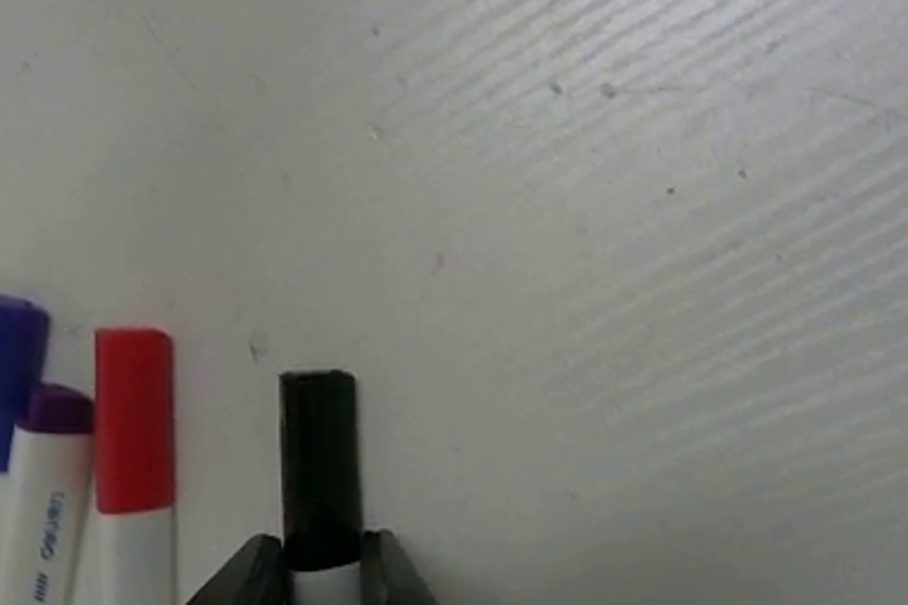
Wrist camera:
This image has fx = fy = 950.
Which way must the purple-capped marker at x=53, y=441 move to be centred horizontally in the photo, right or left? -> right
How should the purple-capped marker at x=53, y=441 be displaced, using the camera's left/right, up/down and forward/back directions, so that it sits where the red cap at x=132, y=429 is? I need it in millimetres. -> 14 mm to the right, 2 mm up and 4 mm back
Would moving right or moving left take the gripper away from the red-capped marker at x=132, y=358? -> right
